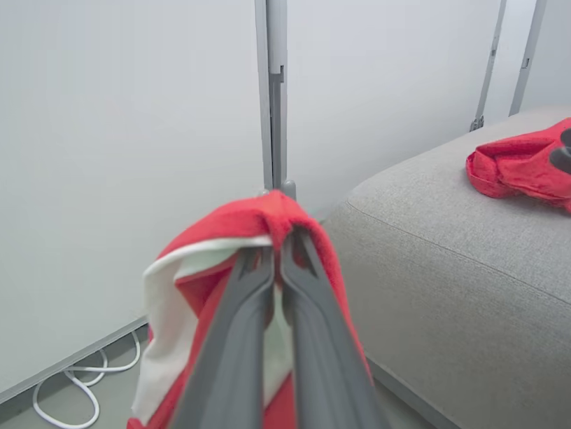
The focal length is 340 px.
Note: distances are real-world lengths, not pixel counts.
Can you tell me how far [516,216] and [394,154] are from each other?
2.460 feet

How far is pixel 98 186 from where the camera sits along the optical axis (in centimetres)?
53.4

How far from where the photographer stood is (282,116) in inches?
29.34

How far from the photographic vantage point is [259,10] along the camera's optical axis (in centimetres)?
61.4

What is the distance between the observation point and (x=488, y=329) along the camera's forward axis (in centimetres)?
37.3

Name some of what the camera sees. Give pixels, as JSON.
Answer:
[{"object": "red garment", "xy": [229, 222]}]

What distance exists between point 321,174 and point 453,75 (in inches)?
27.85

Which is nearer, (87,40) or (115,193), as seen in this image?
(87,40)

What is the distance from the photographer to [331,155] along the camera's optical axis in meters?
0.91

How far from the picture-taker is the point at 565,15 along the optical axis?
100.1cm

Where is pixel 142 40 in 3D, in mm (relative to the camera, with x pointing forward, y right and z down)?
(497, -213, -261)

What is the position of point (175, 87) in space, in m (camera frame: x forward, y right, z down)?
(0.560, -0.181, -0.211)

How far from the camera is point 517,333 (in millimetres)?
352

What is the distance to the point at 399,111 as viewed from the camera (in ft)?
3.46

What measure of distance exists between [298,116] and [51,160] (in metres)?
0.50

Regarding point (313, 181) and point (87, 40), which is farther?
point (313, 181)

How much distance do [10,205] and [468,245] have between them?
60.1cm

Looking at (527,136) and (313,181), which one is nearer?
(527,136)
